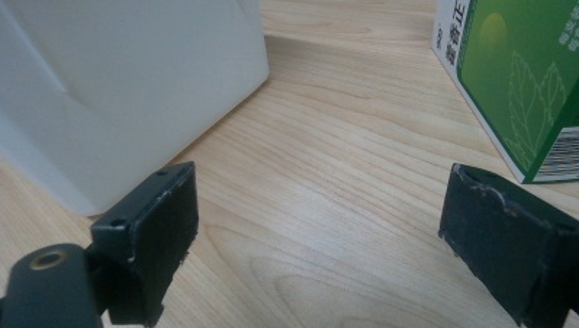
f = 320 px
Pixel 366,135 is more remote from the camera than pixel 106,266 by 118 mm.
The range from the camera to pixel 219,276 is 131 mm.
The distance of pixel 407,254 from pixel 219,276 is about 78 mm.
